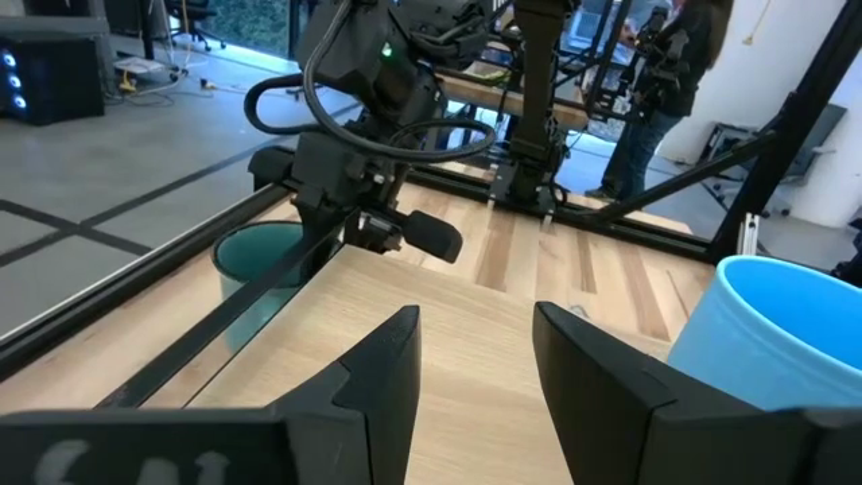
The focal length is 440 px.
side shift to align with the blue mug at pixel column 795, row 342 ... 11.0 cm to the right
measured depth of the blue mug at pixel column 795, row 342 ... 14.4 cm
